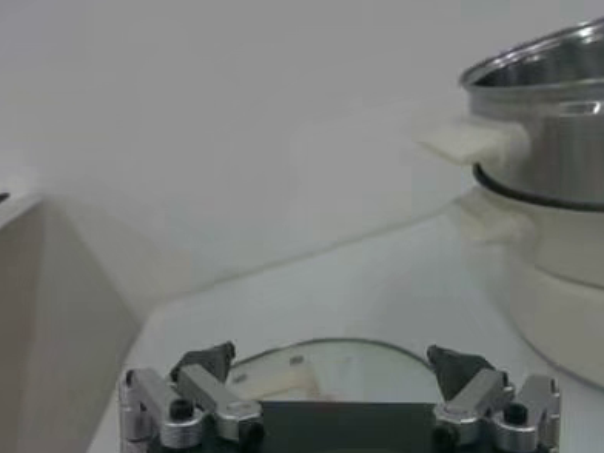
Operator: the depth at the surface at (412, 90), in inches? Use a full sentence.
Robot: Measured from the camera, the surface at (412, 90) is 25.7 in away.
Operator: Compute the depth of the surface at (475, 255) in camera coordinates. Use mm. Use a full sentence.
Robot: From where the picture was taken, the surface at (475, 255) is about 577 mm away.
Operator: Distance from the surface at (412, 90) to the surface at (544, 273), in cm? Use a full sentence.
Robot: Taking depth into account, the surface at (544, 273) and the surface at (412, 90) are 36.6 cm apart.
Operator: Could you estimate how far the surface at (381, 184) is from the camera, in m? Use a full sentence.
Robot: Looking through the camera, the surface at (381, 184) is about 0.693 m away.
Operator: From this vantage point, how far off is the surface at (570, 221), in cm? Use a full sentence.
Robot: The distance between the lens and the surface at (570, 221) is 30.4 cm.
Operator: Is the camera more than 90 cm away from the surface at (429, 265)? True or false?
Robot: false
